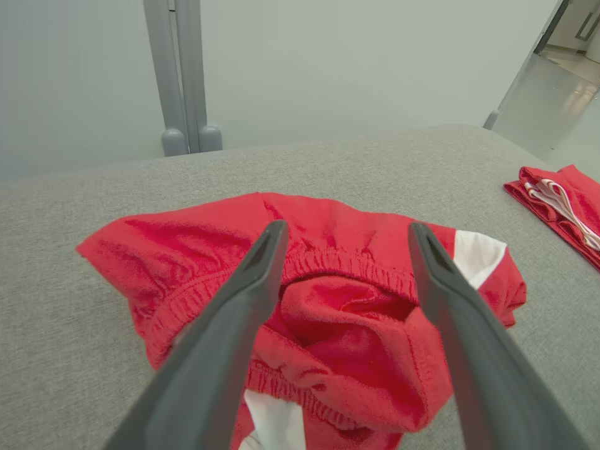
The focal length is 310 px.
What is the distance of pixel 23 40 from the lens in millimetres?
427

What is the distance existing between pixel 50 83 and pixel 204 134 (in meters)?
0.238

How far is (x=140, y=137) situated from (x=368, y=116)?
51.7 cm

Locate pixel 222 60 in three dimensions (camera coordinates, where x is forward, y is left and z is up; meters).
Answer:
(0.547, 0.137, 0.292)

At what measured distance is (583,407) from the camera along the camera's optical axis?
0.638 feet

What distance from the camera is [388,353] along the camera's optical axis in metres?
0.129

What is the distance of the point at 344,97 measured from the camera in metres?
0.699

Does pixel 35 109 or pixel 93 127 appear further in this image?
pixel 93 127

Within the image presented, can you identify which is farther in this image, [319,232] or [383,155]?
[383,155]

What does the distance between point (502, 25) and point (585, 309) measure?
0.823m

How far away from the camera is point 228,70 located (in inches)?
22.18

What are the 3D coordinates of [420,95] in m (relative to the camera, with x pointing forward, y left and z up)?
(0.789, -0.330, 0.356)

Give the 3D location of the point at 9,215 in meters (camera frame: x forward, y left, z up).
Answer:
(0.256, 0.226, 0.007)

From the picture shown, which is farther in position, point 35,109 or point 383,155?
point 35,109

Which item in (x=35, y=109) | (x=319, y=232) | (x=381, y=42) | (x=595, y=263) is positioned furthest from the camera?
(x=381, y=42)

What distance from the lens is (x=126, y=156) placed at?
59.8 cm

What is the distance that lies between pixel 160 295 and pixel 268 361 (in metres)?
0.061

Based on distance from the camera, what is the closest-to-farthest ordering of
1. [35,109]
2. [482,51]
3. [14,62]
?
[14,62]
[35,109]
[482,51]

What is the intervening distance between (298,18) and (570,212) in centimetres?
53.4

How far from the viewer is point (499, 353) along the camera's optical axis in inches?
2.27

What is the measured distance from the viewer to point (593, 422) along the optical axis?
0.622 ft

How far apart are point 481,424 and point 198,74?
619 millimetres

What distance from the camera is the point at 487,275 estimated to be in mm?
184
